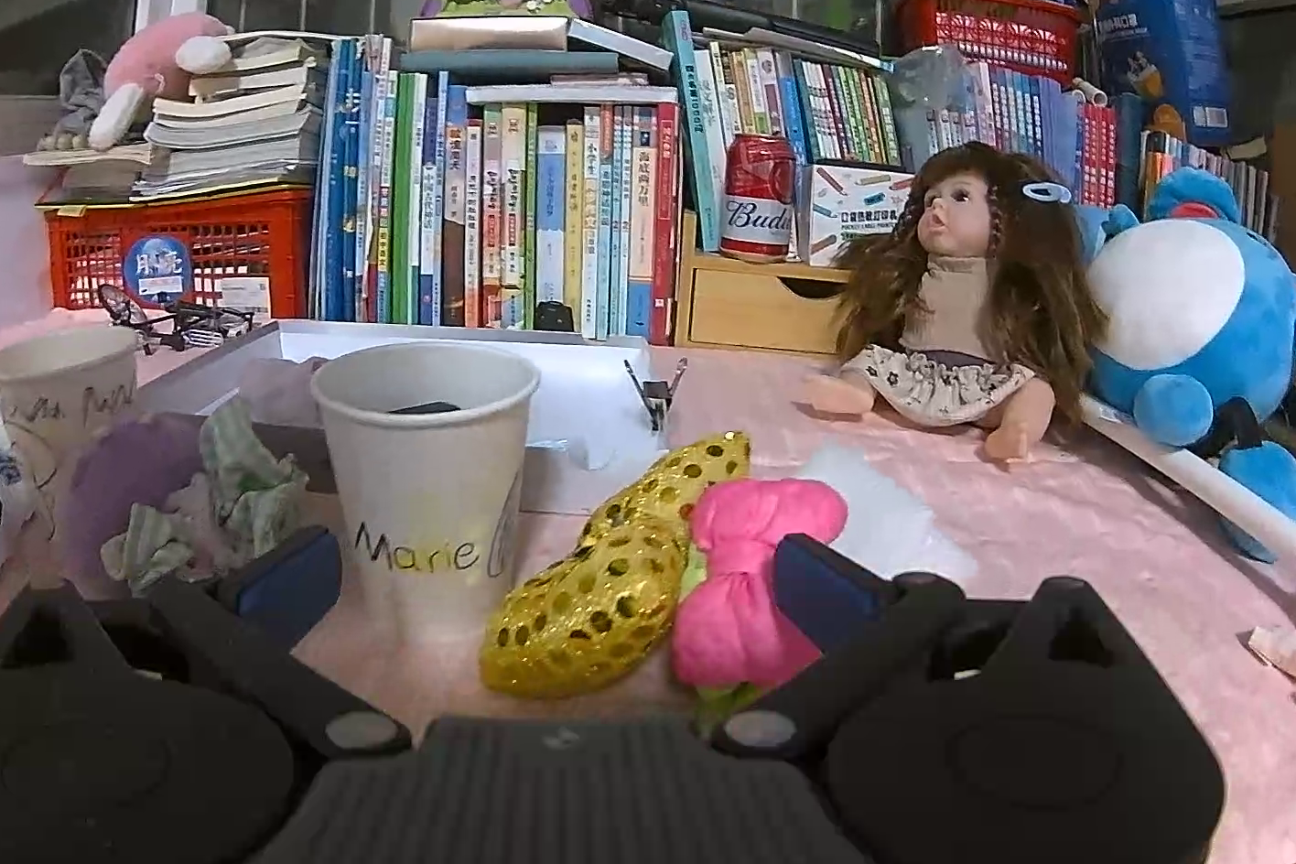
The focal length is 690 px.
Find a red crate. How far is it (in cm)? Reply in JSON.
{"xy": [1000, 28], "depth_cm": 55.1}
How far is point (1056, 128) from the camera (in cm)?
55.4
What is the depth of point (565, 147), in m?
0.65
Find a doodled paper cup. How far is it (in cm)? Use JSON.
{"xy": [426, 425], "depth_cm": 18.8}
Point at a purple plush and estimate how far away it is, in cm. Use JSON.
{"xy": [141, 462], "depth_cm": 21.3}
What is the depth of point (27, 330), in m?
0.60
